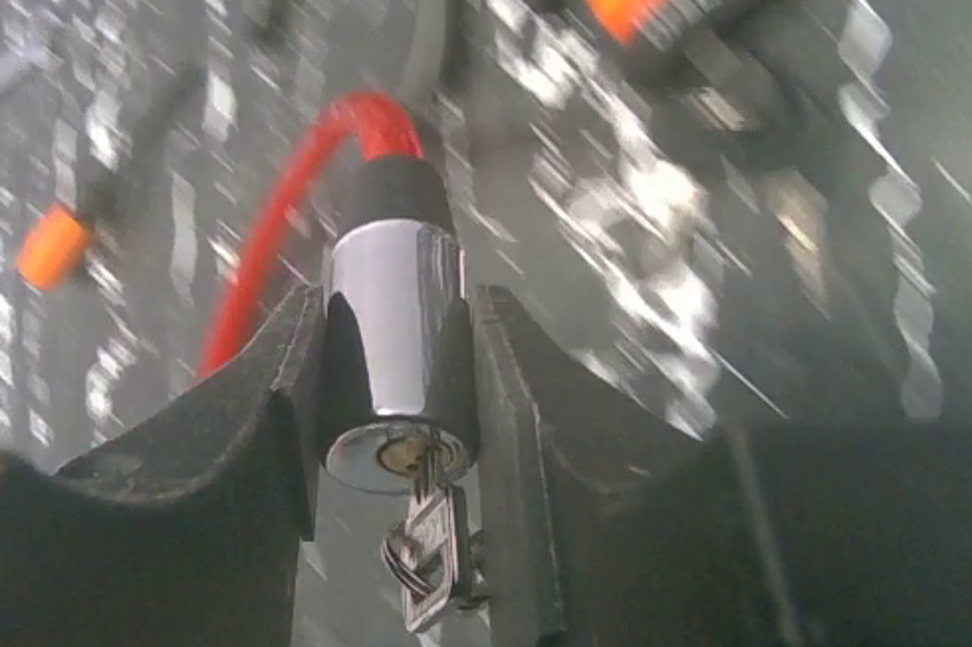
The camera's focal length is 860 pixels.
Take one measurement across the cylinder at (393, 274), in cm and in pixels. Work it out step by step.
Real size ≈ 5.8 cm
Endpoints: (388, 157), (403, 490)
Apparent size = √((403 - 388)² + (490 - 157)²) = 333 px
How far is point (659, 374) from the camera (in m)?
0.238
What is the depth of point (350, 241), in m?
0.148
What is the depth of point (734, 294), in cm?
22.4
